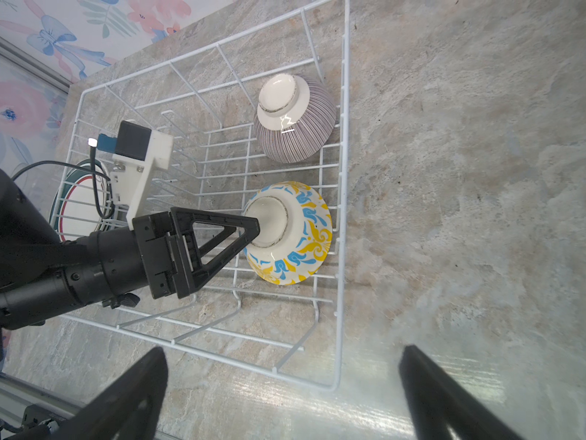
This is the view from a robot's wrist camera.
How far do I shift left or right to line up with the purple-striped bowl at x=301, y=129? right: 2.4 centimeters
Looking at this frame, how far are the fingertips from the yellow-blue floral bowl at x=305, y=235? about 15.6 centimeters
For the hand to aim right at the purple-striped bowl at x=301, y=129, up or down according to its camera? up
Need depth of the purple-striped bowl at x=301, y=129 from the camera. about 28.3 centimeters
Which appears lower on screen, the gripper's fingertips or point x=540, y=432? point x=540, y=432
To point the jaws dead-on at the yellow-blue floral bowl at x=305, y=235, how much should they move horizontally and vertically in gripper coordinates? right: 2.4 centimeters / down: 3.5 centimeters
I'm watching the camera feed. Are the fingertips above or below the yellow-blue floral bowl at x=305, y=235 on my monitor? below
